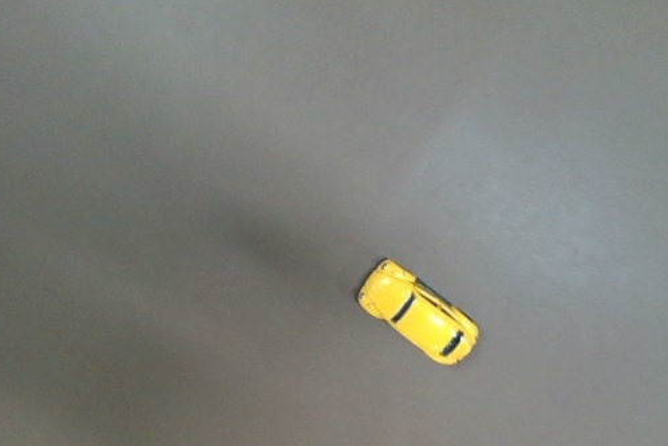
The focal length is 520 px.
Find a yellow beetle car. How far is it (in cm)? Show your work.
Location: (392, 293)
Edge pixels: (368, 277), (470, 350)
Apparent size = sqrt((470 - 368)^2 + (350 - 277)^2) = 125 px
Actual size ≈ 10.2 cm
Distance from the camera = focal length * actual size / apparent size = 520 * 10.2 / 125 = 42.4 cm
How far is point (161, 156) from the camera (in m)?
0.430
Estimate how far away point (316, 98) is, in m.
0.414
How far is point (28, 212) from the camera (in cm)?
44.5
